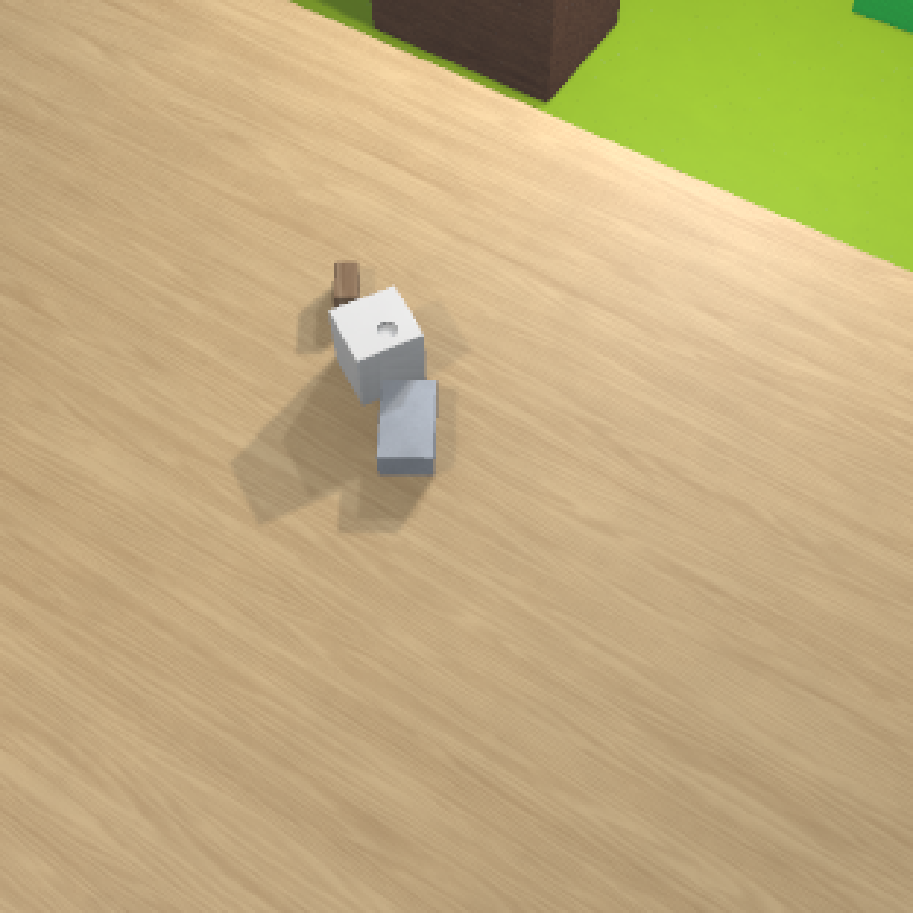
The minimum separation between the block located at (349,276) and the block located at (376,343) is 3.1 cm.
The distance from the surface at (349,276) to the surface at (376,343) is 11.6 cm.
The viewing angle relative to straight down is 32°.
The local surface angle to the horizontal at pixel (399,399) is 0°.
